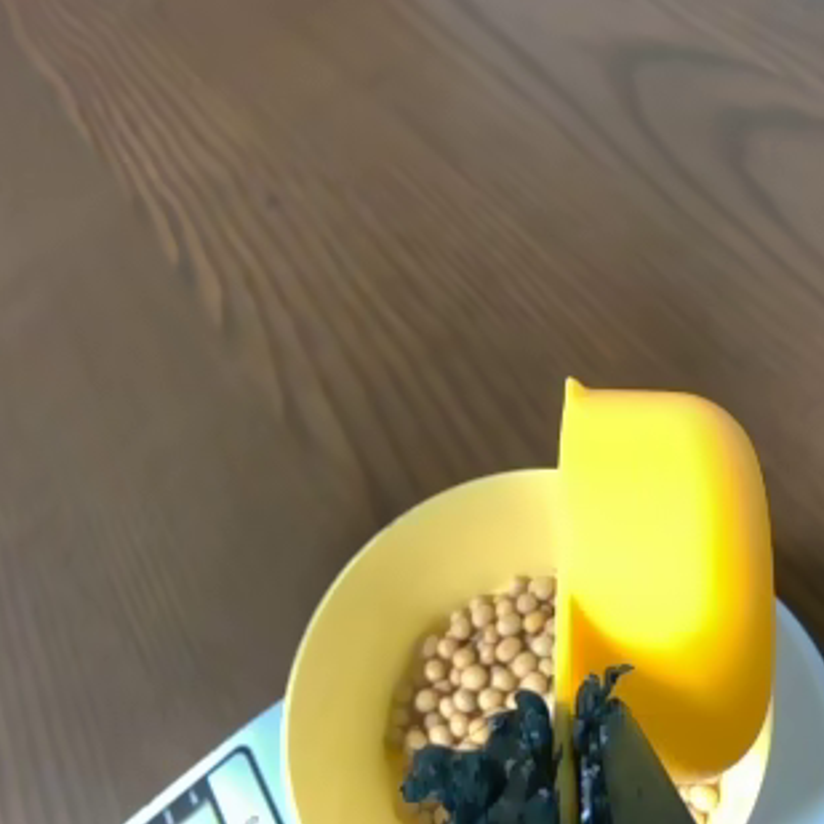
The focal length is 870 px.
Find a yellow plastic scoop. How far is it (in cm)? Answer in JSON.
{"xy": [668, 566], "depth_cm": 11.6}
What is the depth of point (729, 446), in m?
0.13
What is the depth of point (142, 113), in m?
0.54
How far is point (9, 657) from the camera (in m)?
0.35
